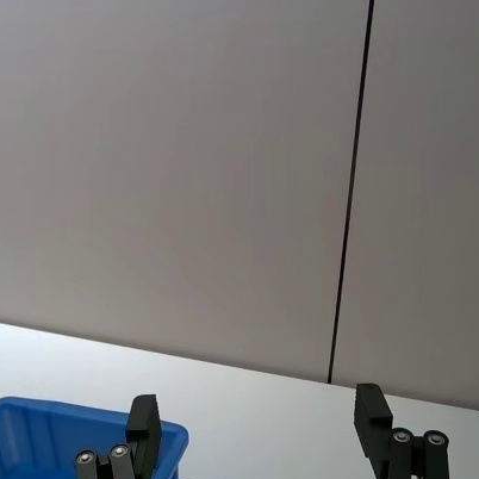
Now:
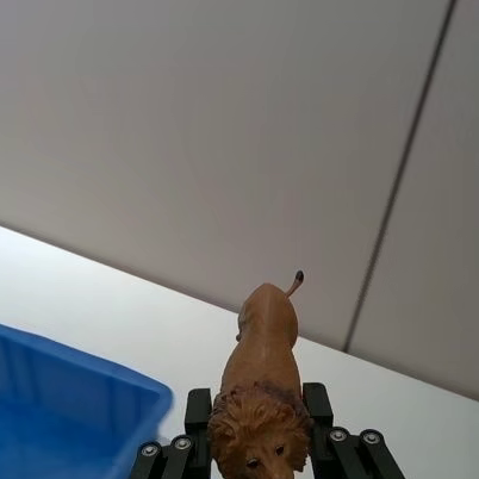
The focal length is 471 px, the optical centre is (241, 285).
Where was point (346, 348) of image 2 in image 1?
[329, 380]
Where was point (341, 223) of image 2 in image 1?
[305, 269]
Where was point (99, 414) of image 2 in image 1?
hidden
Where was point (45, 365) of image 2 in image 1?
[65, 427]
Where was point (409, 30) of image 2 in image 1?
[332, 109]
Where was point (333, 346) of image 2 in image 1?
[317, 379]
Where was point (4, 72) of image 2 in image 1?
out of view
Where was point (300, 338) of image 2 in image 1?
[286, 378]
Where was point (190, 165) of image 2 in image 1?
[167, 240]
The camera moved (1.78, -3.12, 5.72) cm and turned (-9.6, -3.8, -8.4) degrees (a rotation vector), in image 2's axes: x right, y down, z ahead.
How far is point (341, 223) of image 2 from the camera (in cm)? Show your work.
In image 1: (305, 269)
Lens distortion: small
With the camera's turn undone = (305, 269) rotated by (9.6, 3.8, 8.4) degrees = (346, 201)
Disparity in y = 201 - 223 = -22 px
Pixels from centre = 201 - 285 = -84 px
Depth = (focal length × move down - pixels from centre × move ahead) / disparity = (471 × (-3.12) - (-84) × 5.72) / (-22) = (-1469.52 - (-480.48)) / (-22) = -989.04 / (-22) = 45.0 cm
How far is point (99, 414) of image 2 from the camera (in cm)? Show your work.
In image 1: hidden, so can't triangulate
Estimated depth ≈ 37.0 cm
